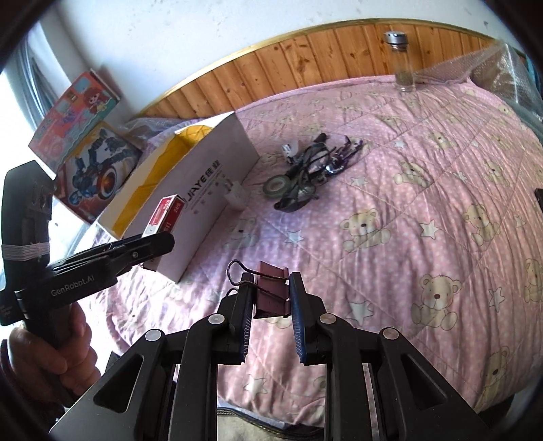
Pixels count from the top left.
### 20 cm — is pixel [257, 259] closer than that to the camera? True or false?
false

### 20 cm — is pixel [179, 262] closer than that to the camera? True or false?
false

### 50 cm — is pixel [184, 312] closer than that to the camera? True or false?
true

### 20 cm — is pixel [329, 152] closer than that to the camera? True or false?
false

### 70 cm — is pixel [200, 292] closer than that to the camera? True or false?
true

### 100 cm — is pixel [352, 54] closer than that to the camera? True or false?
true

